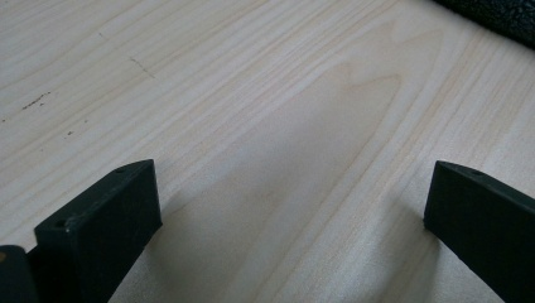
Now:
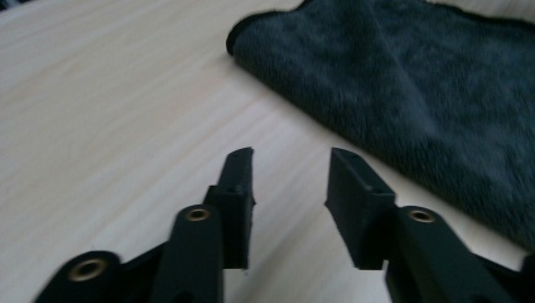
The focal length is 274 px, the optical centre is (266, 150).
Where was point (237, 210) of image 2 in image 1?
on the gripper
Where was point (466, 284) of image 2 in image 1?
on the gripper
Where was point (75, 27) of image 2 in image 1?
out of view
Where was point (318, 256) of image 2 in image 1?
[319, 44]
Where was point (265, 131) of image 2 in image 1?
out of view
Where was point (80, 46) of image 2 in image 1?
out of view
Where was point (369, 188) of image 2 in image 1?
on the gripper
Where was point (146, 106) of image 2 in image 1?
out of view
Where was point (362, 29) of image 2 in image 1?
out of view
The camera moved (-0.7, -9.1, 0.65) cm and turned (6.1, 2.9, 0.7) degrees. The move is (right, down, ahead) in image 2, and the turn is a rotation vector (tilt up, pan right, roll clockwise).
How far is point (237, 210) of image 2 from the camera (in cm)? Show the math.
Match in image 1: it moves with the camera, so can't triangulate
Estimated depth ≈ 7.4 cm
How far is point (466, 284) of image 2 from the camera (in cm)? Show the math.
Match in image 1: it moves with the camera, so can't triangulate
Estimated depth ≈ 4.9 cm
